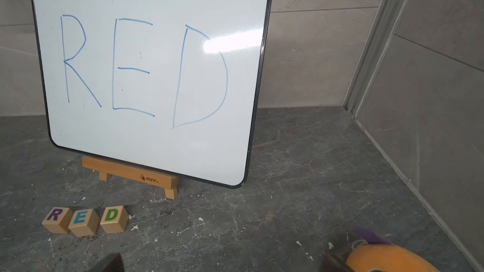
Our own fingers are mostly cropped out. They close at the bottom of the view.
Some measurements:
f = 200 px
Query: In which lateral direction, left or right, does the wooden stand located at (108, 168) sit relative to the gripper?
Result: left
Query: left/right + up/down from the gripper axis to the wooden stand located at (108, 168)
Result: left: 0.22m, then down: 0.11m
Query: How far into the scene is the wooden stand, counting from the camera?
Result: 0.37m
